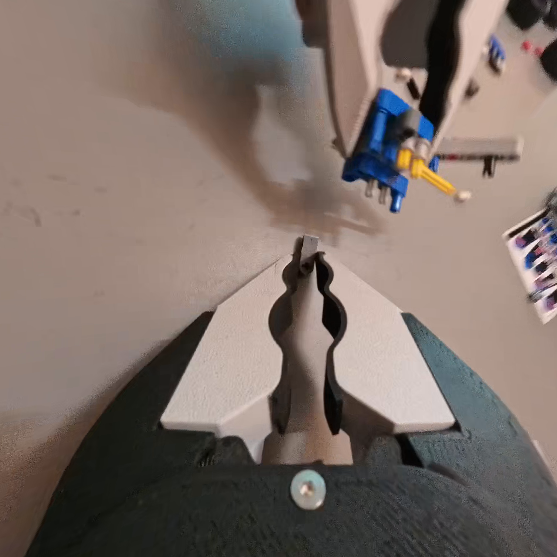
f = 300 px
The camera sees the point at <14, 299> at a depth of 11.7 centimeters.
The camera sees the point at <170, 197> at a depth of 14.3 centimeters.
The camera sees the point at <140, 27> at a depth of 15.9 centimeters.
